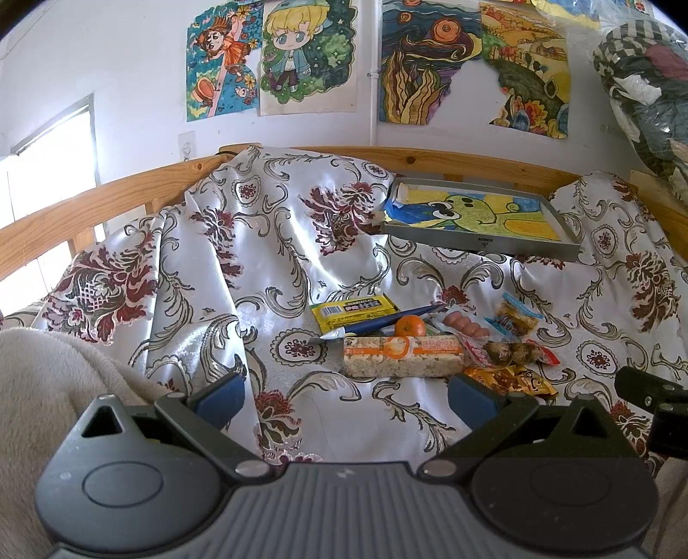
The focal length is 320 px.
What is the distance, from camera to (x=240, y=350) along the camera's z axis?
0.906 ft

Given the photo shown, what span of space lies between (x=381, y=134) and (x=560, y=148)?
499mm

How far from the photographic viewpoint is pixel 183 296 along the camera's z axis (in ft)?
0.984

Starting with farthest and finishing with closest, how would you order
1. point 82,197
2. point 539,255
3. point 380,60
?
point 380,60 → point 539,255 → point 82,197

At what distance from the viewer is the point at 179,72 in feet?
2.215

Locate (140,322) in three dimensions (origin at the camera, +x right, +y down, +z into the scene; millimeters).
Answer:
(-182, 21, 238)

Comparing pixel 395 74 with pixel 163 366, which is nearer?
pixel 163 366

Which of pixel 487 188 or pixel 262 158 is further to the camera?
pixel 487 188

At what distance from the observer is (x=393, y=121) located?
703 mm

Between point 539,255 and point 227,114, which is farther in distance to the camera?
point 227,114

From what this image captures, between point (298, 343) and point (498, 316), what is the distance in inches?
10.96

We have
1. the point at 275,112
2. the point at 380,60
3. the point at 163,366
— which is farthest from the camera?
the point at 275,112

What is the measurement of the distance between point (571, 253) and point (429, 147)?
1.481ft

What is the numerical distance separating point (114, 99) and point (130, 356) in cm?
109.7

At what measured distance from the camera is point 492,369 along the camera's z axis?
1.018ft

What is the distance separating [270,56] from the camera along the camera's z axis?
0.646 meters

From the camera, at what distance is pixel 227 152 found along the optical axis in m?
0.690

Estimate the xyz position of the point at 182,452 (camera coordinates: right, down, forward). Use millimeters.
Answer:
(-38, 35, 60)

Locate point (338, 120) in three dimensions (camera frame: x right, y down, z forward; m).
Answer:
(-0.023, -0.452, 0.718)

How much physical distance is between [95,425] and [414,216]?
0.600 metres

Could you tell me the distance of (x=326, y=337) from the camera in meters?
0.342

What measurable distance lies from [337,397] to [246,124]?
0.777 metres

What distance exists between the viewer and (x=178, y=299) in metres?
0.296
